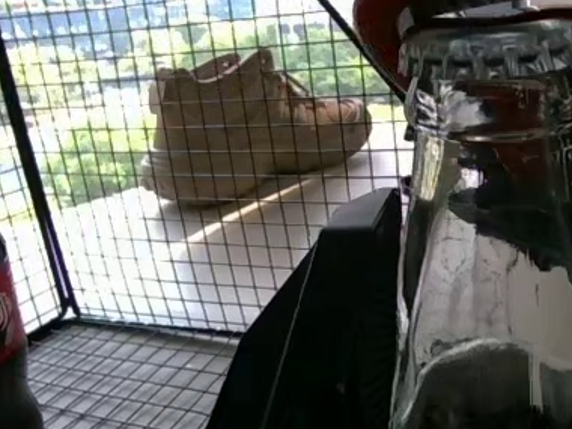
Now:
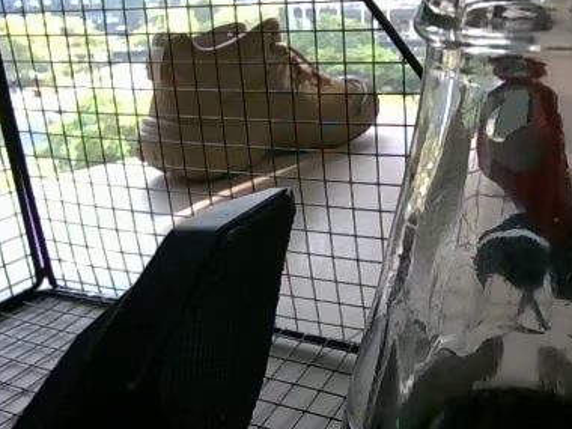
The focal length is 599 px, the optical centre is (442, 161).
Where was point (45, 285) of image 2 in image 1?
[70, 314]
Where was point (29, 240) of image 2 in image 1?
[53, 272]
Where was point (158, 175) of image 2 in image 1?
[170, 203]
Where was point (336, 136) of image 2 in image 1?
[333, 158]
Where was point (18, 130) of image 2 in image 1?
[38, 171]
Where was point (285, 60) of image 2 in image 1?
[279, 86]
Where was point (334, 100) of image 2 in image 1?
[330, 121]
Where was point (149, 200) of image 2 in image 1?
[165, 230]
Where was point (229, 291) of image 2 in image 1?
on the gripper
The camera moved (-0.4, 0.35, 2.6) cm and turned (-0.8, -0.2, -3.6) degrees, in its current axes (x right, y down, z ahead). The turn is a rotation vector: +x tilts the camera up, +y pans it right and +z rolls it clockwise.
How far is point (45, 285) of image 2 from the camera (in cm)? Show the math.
In image 1: (70, 314)
Lens distortion: too large to triangulate
Estimated depth ≈ 33.3 cm
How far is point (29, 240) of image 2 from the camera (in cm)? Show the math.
In image 1: (53, 272)
Lens distortion: too large to triangulate
Estimated depth ≈ 34.7 cm
